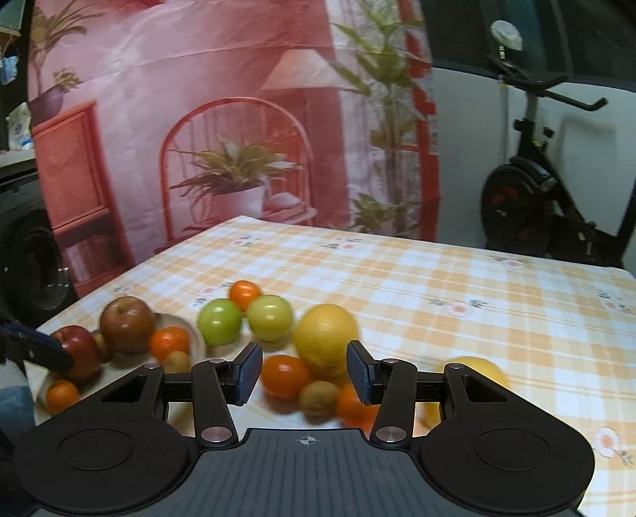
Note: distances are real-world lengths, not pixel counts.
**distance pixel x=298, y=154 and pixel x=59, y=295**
106.2 centimetres

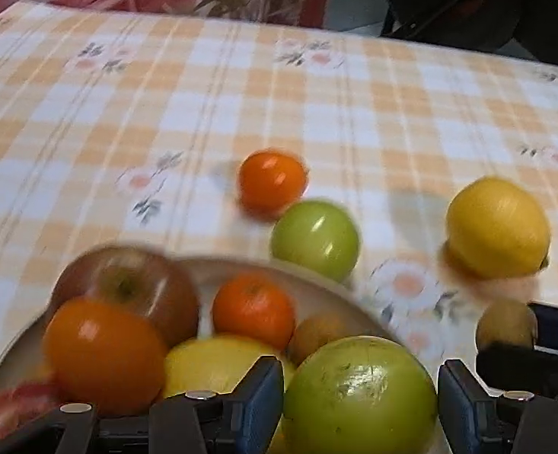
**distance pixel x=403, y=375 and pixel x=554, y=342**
10.1 centimetres

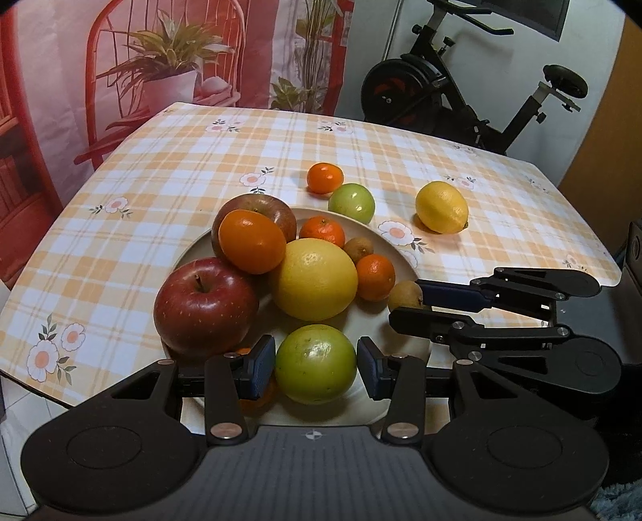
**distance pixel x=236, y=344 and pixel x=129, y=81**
58.5 centimetres

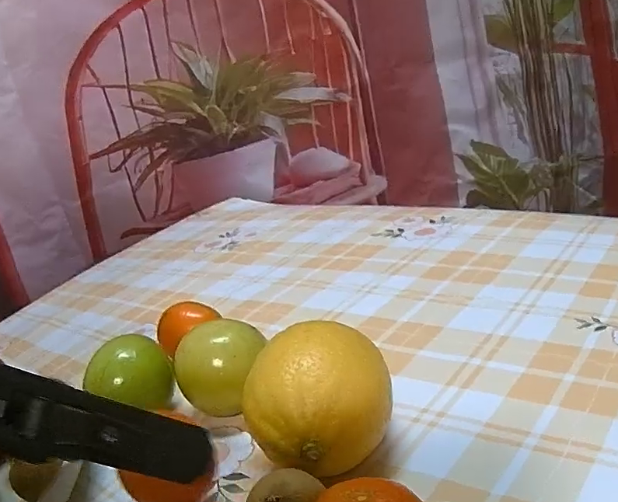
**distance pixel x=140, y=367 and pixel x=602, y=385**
20.8 centimetres

